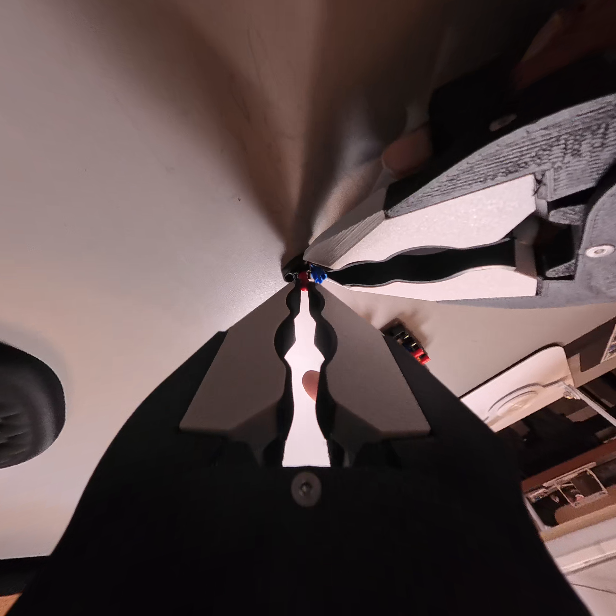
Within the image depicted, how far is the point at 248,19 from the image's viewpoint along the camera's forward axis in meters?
0.093

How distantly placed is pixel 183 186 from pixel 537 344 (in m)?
0.392

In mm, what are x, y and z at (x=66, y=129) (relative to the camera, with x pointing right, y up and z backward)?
(-93, 69, -99)

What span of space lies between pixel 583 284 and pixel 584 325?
30.7 centimetres

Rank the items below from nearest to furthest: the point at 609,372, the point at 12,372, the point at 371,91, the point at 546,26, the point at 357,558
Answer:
1. the point at 357,558
2. the point at 546,26
3. the point at 371,91
4. the point at 12,372
5. the point at 609,372

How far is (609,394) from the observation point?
1.426m

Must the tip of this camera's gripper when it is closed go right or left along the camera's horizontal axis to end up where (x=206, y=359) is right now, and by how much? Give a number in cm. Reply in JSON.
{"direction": "left", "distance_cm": 3.3}

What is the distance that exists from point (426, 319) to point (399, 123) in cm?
15.4

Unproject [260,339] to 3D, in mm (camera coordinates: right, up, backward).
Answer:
(-17, -11, -92)

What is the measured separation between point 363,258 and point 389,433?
0.076 metres

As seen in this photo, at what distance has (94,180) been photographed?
0.111 metres

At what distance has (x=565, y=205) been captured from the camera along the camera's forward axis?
0.072 m

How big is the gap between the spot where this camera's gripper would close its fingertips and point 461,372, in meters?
0.254

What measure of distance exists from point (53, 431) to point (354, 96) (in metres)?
0.280

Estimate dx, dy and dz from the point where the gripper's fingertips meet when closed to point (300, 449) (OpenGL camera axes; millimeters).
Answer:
(-10, -197, -181)

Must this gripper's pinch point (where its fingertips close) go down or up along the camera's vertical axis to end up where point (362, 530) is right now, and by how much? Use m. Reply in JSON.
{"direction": "down", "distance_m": 0.053}

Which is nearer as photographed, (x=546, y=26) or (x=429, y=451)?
(x=429, y=451)

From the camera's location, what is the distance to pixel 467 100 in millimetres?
86

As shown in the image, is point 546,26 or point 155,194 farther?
point 155,194

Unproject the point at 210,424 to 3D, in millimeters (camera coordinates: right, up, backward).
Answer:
(-24, -29, -65)

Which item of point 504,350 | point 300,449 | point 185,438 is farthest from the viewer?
point 300,449

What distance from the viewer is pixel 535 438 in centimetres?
155.2

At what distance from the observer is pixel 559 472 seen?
1116 mm

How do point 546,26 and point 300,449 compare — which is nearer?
point 546,26

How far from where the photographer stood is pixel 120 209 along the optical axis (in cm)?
12.0

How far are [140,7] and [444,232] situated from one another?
12.7 cm

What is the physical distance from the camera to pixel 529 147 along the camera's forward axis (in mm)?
62
